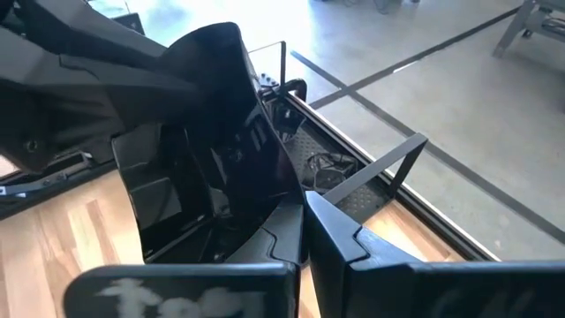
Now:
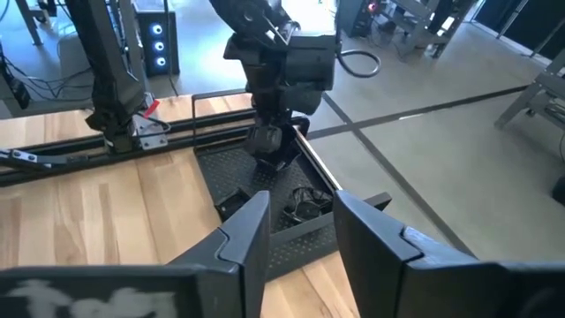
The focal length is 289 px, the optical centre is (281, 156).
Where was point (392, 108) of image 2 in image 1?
[383, 62]
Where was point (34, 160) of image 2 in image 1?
[3, 192]
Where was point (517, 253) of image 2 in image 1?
[546, 179]
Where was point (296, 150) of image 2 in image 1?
[298, 118]
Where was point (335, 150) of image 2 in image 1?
[336, 118]
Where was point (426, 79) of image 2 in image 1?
[412, 25]
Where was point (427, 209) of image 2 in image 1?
[444, 156]
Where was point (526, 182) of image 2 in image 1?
[538, 105]
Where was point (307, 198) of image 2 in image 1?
[325, 164]
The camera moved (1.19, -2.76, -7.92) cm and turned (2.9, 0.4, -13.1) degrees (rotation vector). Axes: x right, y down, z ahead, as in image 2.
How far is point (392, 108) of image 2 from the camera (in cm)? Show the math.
Same point in image 1: (383, 62)
Lens distortion: small
Without the rotation = (383, 62) rotated by (-2.9, -0.4, 13.1) degrees = (396, 103)
Shift in y = 103 - 108 = -5 px, too small to triangulate
Depth ~ 252.6 cm
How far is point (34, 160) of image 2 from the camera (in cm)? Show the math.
Same point in image 1: (3, 192)
Lens distortion: small
Without the rotation = (3, 192) rotated by (-2.9, -0.4, 13.1) degrees = (-4, 142)
Shift in x = -4 - 34 = -38 px
Pixels from centre = -4 - 281 = -285 px
Depth = (focal length * move right - pixels from centre * move ahead) / shift = (289 * 1.19 - (-285) * (-7.92)) / (-38) = (343.91 - 2257.2) / (-38) = -1913.29 / (-38) = 50.3 cm
